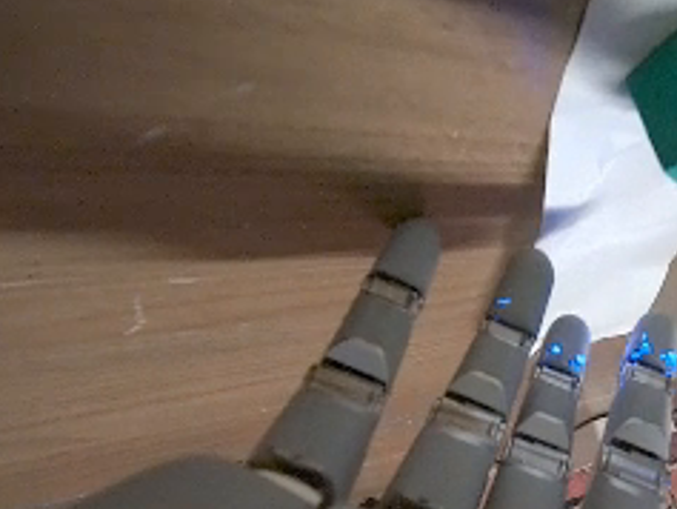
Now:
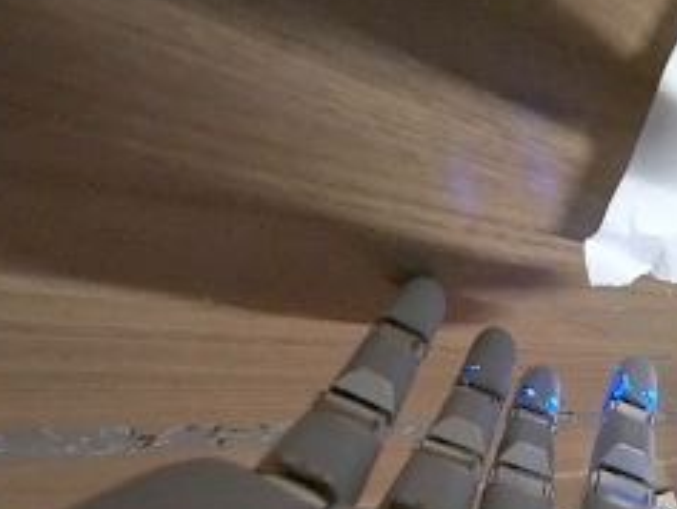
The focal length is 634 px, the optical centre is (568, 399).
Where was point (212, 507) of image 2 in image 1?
on the gripper
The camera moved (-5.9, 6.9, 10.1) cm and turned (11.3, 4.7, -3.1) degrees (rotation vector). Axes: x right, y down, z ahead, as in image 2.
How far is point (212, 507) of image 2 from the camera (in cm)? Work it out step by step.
Match in image 1: it moves with the camera, so can't triangulate
Depth ≈ 6.8 cm
